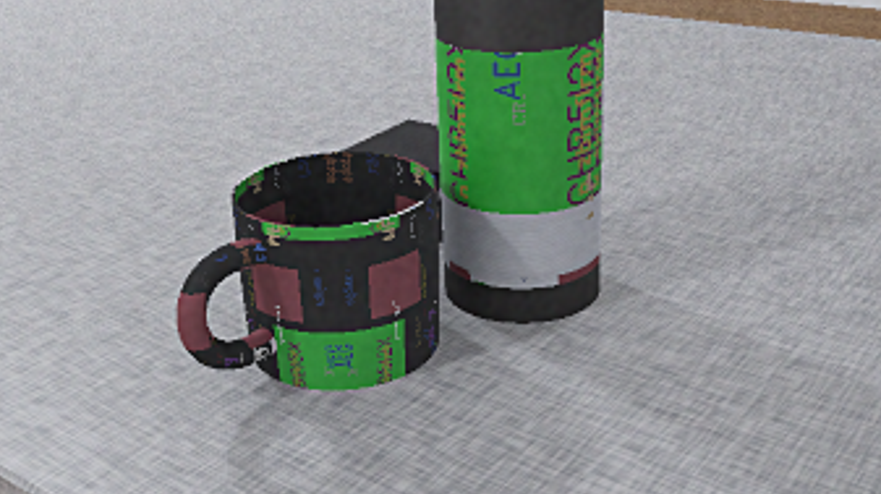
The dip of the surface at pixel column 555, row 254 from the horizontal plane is 90 deg.
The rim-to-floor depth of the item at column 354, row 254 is 5.6cm.
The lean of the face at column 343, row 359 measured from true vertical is 2 deg.
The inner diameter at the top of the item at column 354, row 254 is 7.1cm.
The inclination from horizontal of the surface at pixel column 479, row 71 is 90 deg.
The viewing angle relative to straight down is 65 deg.
